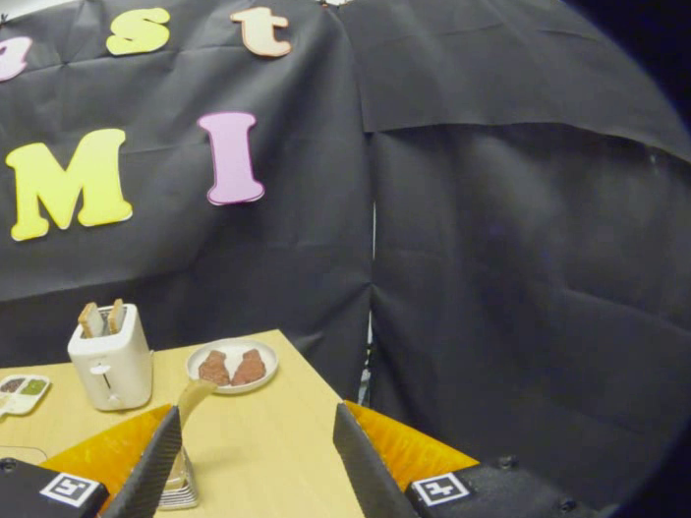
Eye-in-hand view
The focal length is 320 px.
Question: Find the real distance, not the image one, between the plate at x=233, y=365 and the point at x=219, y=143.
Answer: 67.7 cm

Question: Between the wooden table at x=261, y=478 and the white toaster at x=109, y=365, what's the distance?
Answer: 33.0 cm

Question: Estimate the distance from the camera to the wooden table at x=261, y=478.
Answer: 32.6 cm

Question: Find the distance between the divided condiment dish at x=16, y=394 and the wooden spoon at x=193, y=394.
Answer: 53.4 cm

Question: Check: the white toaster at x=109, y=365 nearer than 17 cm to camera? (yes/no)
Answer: no

